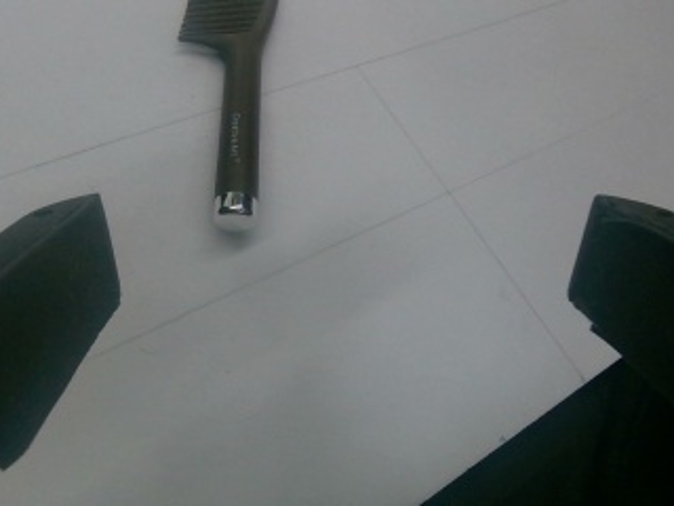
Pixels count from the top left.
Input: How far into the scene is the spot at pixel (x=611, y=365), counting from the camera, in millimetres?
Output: The depth is 216 mm.
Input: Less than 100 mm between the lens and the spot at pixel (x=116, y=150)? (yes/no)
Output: no
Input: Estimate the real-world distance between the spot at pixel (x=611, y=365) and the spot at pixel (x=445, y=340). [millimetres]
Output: Somewhere around 81 mm.
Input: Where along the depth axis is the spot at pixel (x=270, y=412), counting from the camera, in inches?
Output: 7.0 in, roughly.
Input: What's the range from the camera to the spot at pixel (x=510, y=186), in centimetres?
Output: The depth is 24.8 cm.
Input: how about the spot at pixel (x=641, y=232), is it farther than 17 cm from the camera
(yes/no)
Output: no
